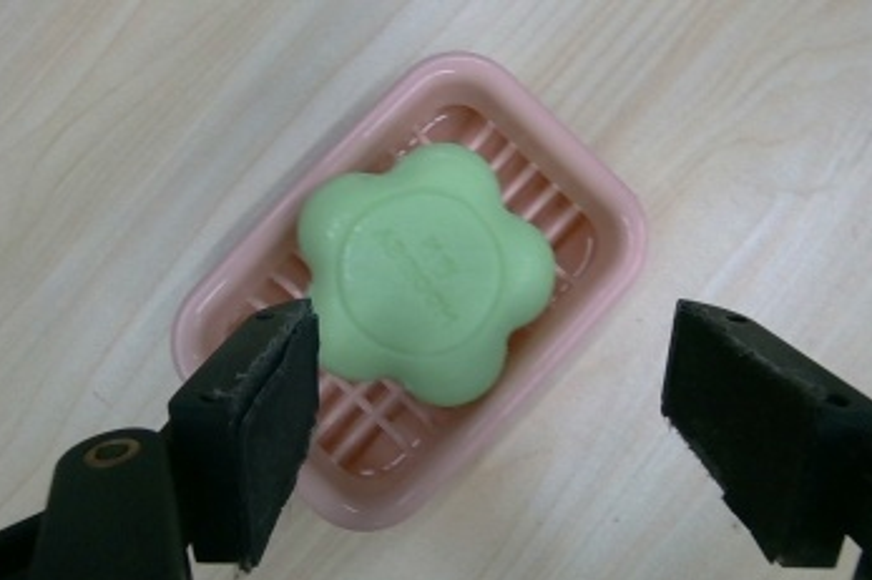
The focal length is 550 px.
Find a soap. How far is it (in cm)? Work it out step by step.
Location: (423, 272)
Edges: (408, 157), (455, 404)
Size in the image = sqrt((455 - 408)^2 + (404 - 157)^2) = 251 px
True size ≈ 6.1 cm
Distance from the camera = focal length * true size / size in the image = 550 * 6.1 / 251 = 13.4 cm
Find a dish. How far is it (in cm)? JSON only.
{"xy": [596, 219], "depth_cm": 15.5}
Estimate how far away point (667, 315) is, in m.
0.182
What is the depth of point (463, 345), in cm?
12.8
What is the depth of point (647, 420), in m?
0.181
